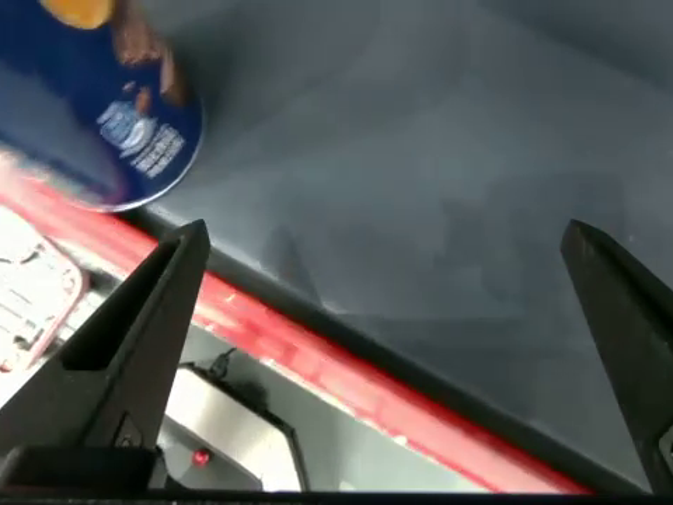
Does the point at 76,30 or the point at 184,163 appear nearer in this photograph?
the point at 76,30

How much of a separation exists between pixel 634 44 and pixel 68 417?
219 mm

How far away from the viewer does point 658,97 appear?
0.566 feet

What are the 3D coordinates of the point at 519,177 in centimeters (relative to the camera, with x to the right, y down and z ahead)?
(6.8, -2.8, 16.8)

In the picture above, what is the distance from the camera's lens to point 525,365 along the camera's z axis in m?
0.15

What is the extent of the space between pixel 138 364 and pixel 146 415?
1.1cm

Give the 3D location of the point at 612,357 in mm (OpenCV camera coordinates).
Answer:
(61, 23, 99)

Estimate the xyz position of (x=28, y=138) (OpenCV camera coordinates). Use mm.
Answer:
(-81, -30, 123)

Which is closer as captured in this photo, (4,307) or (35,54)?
(35,54)

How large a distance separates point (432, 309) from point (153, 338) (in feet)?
0.31

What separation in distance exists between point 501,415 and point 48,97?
6.32 inches

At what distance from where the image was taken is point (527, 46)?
180 millimetres

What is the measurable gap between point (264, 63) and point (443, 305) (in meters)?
0.12

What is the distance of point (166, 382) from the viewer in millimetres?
99

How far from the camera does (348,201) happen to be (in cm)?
16.8

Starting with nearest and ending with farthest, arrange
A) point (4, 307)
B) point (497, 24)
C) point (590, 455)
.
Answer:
point (590, 455)
point (497, 24)
point (4, 307)

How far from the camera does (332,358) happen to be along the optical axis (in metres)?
0.16

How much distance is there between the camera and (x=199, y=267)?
0.401 feet

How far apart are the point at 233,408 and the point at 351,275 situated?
0.81 m

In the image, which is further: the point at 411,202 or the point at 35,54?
the point at 411,202

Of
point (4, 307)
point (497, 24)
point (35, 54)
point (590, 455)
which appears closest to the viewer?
point (35, 54)

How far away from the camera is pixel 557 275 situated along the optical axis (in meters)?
0.16

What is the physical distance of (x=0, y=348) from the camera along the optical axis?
106.2cm
